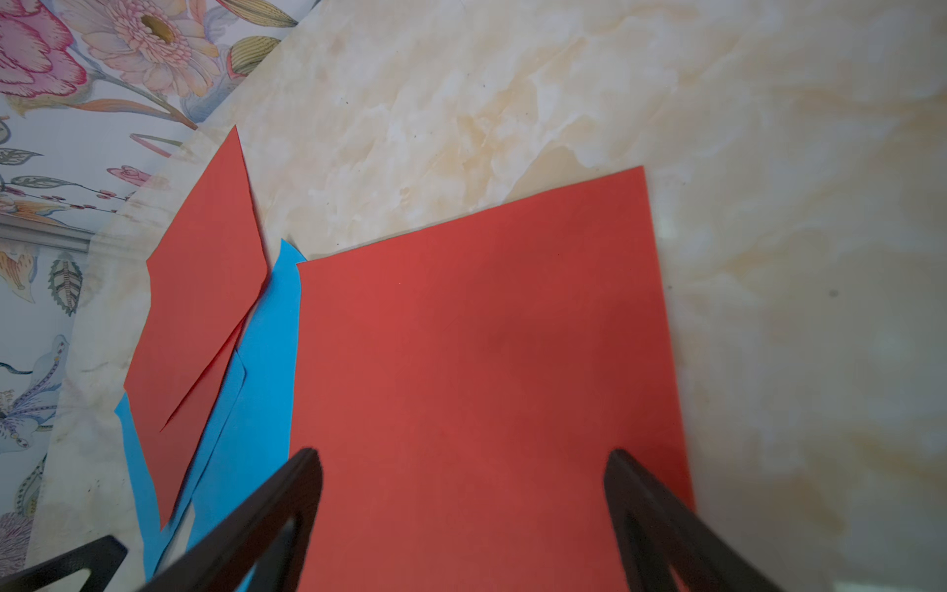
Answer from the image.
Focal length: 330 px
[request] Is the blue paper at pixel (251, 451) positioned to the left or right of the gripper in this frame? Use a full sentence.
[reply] The blue paper at pixel (251, 451) lies to the gripper's left.
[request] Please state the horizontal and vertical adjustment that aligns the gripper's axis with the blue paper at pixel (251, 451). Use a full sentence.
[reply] The in-plane displacement from the gripper axis to the blue paper at pixel (251, 451) amounts to 13.5 centimetres left and 9.1 centimetres down.
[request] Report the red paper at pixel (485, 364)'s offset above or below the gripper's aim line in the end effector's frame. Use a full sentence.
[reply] From the hand camera's perspective, the red paper at pixel (485, 364) is offset from the gripper centerline by 0.3 centimetres up.
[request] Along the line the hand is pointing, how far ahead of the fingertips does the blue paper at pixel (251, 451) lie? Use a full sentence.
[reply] Depth-wise, along the approach, the blue paper at pixel (251, 451) lies in front of the fingers by 8.0 centimetres.
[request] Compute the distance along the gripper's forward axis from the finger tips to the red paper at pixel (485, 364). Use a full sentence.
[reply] Counting only the direction the gripper points, the red paper at pixel (485, 364) is ahead of the jaw tips by 4.3 centimetres.
